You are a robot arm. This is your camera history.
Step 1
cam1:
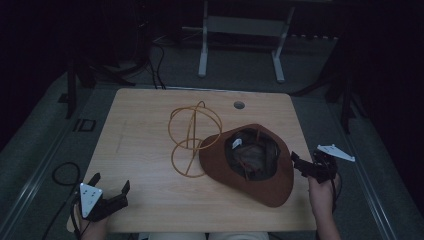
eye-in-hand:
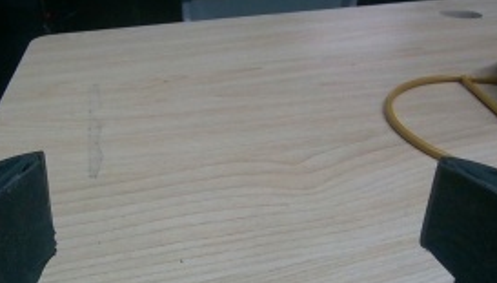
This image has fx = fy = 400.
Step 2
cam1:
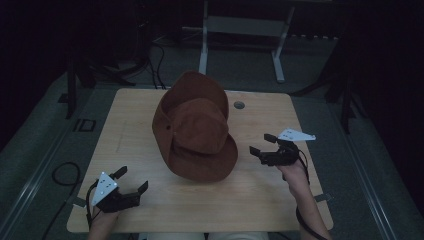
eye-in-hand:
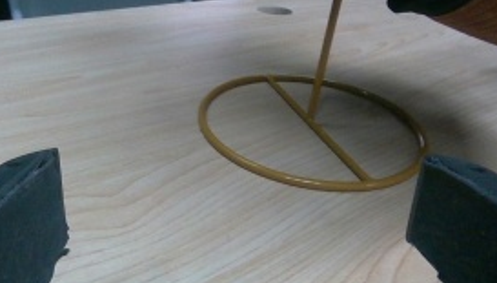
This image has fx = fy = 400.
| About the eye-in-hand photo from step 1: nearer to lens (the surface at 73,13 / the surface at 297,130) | surface at 297,130 |
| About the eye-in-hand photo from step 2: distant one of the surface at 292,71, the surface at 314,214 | surface at 292,71 |
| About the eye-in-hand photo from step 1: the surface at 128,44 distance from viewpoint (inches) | 18.1 |
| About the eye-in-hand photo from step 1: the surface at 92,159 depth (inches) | 9.7 |
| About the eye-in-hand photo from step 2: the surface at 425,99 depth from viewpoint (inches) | 14.2 |
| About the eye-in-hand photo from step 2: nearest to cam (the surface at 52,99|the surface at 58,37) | surface at 52,99 |
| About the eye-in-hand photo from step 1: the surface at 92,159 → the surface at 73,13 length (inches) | 66.9 |
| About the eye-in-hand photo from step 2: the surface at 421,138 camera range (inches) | 11.5 |
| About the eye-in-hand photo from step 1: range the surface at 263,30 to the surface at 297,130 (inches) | 10.1 |
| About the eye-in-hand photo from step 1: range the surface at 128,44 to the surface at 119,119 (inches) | 7.7 |
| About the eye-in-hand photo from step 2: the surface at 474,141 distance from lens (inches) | 11.9 |
